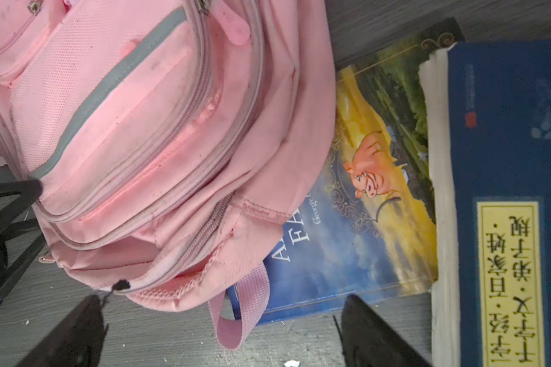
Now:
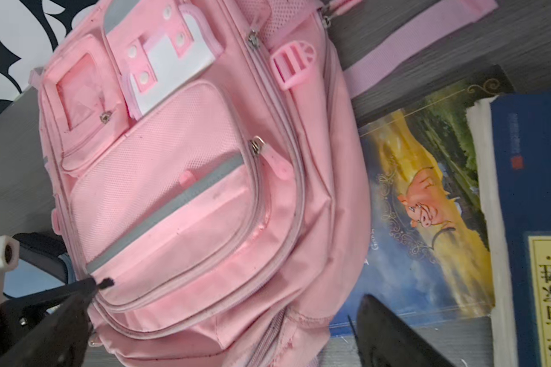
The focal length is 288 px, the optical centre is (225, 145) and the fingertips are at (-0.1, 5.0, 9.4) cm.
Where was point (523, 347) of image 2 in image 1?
[465, 323]
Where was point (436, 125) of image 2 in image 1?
[387, 84]
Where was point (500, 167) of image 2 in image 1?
[453, 126]
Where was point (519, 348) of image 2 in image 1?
[462, 324]
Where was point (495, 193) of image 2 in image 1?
[446, 155]
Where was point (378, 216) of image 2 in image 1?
[321, 186]
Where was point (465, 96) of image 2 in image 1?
[419, 52]
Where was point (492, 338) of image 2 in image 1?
[431, 314]
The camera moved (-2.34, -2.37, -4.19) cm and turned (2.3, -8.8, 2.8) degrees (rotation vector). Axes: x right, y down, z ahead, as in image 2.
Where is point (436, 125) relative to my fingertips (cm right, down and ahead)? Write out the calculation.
Same point in image 1: (387, 84)
Lens distortion: small
Without the rotation = (387, 84) rotated by (-2.3, 8.8, -2.8) degrees = (446, 80)
Shift in y = 80 - 125 = -45 px
Pixels from centre = 80 - 145 = -65 px
Depth = (focal length × move down - pixels from centre × move ahead) / shift = (288 × (-2.37) - (-65) × (-4.19)) / (-45) = (-682.56 - 272.35) / (-45) = -954.91 / (-45) = 21.2 cm
Right of the camera ≈ 15.7 cm
Down from the camera ≈ -1.4 cm
From the fingertips = (right, down, depth) - fingertips = (15.7, -1.4, 21.2) - (-0.1, 5.0, 9.4) = (15.8, -6.4, 11.8) cm
Between the fingers? no
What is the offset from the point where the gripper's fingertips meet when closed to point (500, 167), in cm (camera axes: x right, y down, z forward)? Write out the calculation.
Same point in image 1: (453, 126)
Lens distortion: small
Without the rotation = (453, 126) rotated by (-2.3, 8.8, -2.8) degrees = (534, 122)
Shift in y = 122 - 167 = -45 px
Pixels from centre = 122 - 145 = -23 px
Depth = (focal length × move down - pixels from centre × move ahead) / shift = (288 × (-2.37) - (-23) × (-4.19)) / (-45) = (-682.56 - 96.37) / (-45) = -778.93 / (-45) = 17.3 cm
Right of the camera ≈ 16.7 cm
Down from the camera ≈ 1.3 cm
From the fingertips = (right, down, depth) - fingertips = (16.7, 1.3, 17.3) - (-0.1, 5.0, 9.4) = (16.8, -3.7, 7.9) cm
Between the fingers? no
